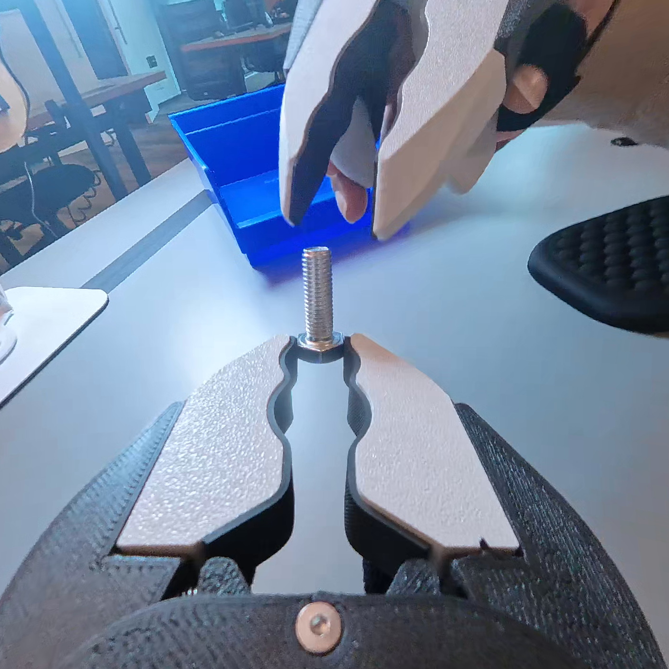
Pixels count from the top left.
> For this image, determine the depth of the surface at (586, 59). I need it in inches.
8.0 inches
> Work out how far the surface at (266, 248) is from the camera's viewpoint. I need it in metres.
0.391 metres
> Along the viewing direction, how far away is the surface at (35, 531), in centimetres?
20.6 centimetres
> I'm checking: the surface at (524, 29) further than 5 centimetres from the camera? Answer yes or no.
Yes
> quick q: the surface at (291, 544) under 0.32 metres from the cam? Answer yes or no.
Yes
